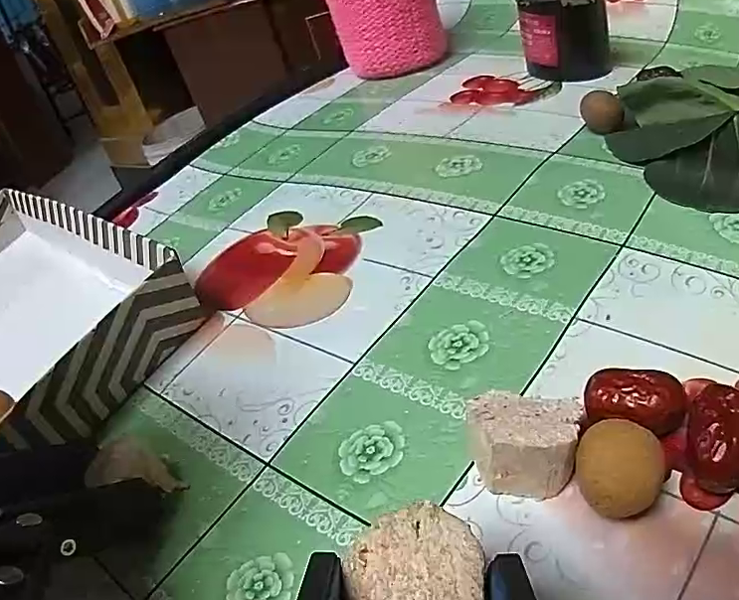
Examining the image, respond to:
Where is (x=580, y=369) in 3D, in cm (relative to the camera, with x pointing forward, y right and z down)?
(18.2, 6.6, 2.0)

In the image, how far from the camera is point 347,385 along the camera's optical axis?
0.20 metres

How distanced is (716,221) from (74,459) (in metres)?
0.26

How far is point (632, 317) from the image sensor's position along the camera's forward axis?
0.635 feet

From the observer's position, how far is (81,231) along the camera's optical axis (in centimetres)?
30.7

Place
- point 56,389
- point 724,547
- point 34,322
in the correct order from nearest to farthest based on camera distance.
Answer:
point 724,547 → point 56,389 → point 34,322

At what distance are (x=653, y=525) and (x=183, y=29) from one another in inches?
66.91

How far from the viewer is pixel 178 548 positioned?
17.2cm

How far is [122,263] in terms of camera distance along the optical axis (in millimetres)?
282

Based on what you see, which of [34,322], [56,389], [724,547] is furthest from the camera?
[34,322]

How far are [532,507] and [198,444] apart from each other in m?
0.12

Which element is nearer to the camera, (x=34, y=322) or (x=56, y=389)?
(x=56, y=389)

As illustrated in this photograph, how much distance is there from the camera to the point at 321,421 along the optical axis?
197mm

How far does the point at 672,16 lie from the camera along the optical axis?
40.4 centimetres

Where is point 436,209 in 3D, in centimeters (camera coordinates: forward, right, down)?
(27.8, 3.0, -4.2)

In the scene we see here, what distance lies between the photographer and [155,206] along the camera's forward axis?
0.38 metres

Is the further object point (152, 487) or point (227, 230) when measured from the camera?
point (227, 230)

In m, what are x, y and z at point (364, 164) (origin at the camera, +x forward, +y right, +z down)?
(0.335, -0.003, -0.076)

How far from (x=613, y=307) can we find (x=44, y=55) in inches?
182.82

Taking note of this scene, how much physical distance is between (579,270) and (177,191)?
269 mm

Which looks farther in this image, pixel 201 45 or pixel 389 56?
pixel 201 45

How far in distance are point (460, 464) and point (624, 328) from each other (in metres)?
0.07

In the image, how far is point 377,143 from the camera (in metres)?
0.35
